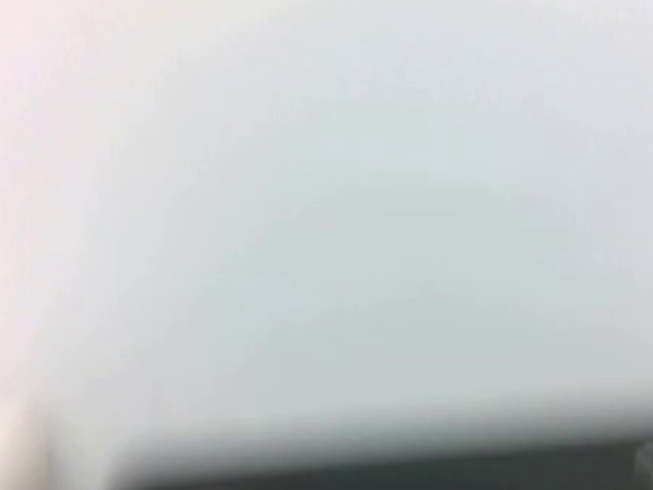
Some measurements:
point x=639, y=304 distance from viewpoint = 64.6 centimetres.
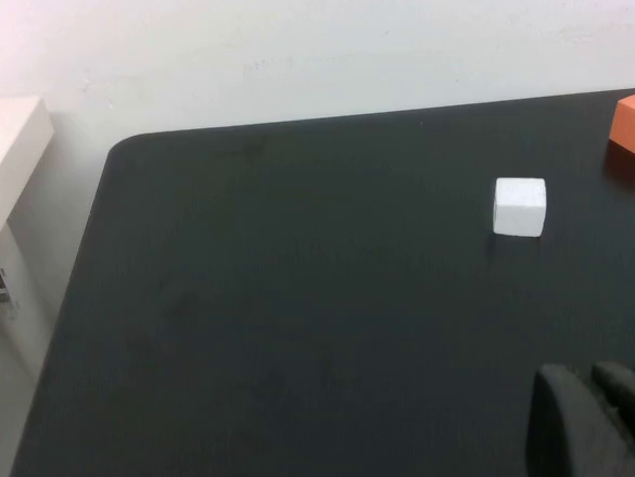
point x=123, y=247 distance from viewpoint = 50.1 centimetres.
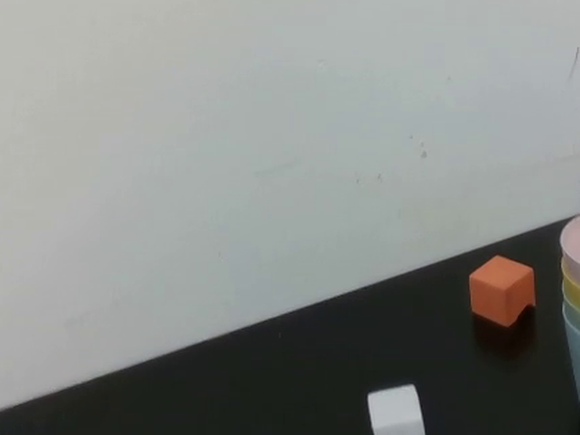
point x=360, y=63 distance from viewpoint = 64.8 centimetres.
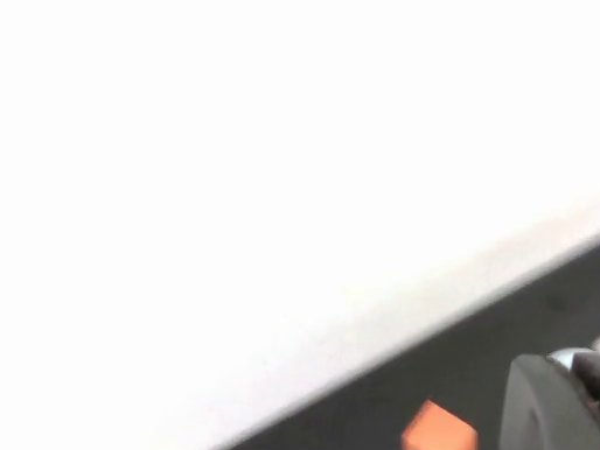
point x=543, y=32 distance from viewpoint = 48.4 centimetres.
